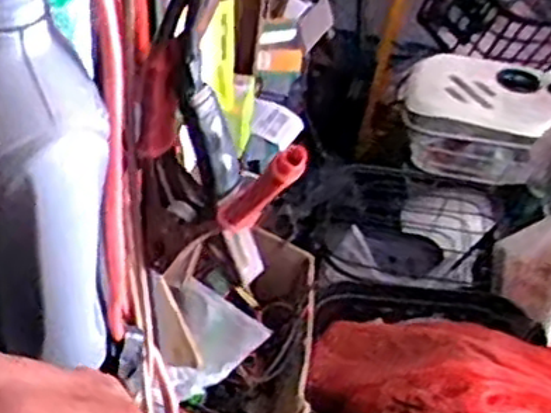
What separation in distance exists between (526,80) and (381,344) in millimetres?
872

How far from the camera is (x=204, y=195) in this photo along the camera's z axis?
17.98 inches

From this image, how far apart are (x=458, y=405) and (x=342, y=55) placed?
67.63 inches

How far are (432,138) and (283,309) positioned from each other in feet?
2.214

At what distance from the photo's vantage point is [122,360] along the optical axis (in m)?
0.485

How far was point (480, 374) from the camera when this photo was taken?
3.469ft

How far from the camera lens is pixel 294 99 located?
226.3 centimetres

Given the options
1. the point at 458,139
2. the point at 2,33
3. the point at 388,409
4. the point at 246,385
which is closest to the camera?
the point at 2,33

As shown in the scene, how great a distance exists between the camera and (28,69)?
336 mm

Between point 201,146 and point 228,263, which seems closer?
point 201,146

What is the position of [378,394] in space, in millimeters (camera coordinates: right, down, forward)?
(132, 243, 1094)

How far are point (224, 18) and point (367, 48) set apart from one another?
5.399ft

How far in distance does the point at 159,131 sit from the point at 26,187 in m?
0.102

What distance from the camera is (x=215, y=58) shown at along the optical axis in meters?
1.084

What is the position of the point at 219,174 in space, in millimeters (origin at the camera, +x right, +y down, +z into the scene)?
(-30, -16, 442)

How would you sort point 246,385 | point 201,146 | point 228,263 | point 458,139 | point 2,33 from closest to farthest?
point 2,33
point 201,146
point 228,263
point 246,385
point 458,139

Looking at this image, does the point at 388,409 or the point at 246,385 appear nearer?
the point at 388,409

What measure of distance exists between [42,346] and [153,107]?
136mm

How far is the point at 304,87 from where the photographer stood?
7.275 ft

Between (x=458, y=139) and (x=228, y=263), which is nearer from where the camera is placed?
(x=228, y=263)

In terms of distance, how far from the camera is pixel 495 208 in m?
1.518

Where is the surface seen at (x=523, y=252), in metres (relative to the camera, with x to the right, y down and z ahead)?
(0.333, 0.066, 1.207)

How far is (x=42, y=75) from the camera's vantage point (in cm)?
34.0
